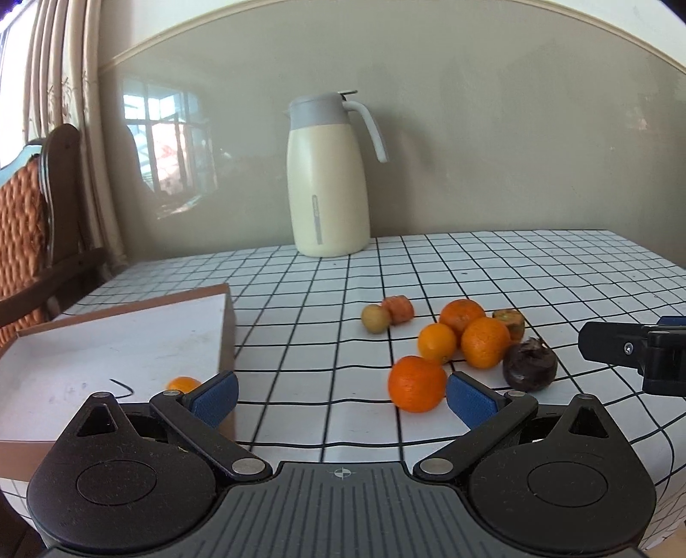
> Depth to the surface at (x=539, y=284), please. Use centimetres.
Approximately 36.1 cm.
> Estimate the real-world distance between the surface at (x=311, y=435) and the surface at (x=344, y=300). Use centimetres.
20.2 cm or so.
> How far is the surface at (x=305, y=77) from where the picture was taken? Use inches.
Somewhere near 20.9 in.
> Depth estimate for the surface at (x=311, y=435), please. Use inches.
Somewhere near 7.7 in.
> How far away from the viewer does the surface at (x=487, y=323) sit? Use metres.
0.228 m or so.
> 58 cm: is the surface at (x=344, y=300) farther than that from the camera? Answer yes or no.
no
